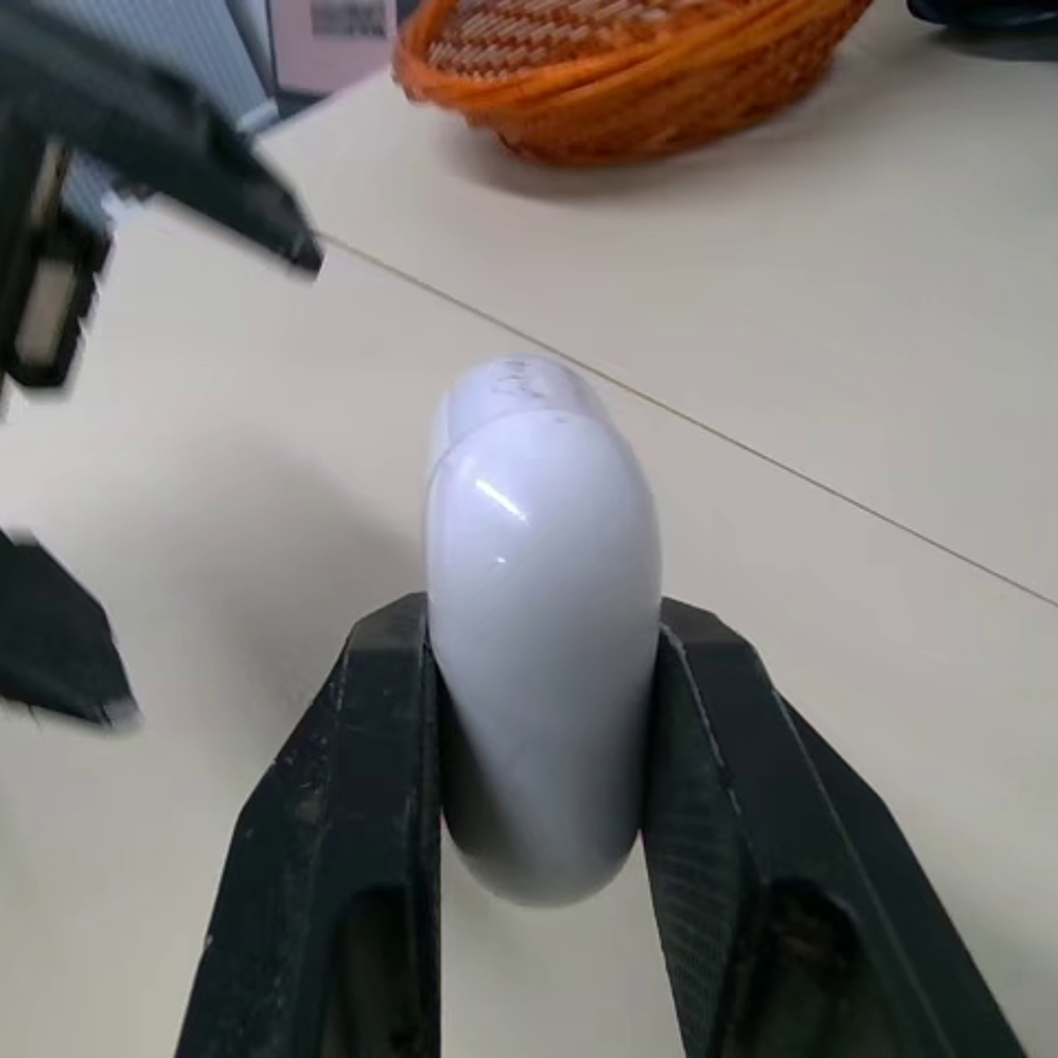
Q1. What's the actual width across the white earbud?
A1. about 2.0 centimeters

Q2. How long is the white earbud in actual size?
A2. about 5.3 centimeters

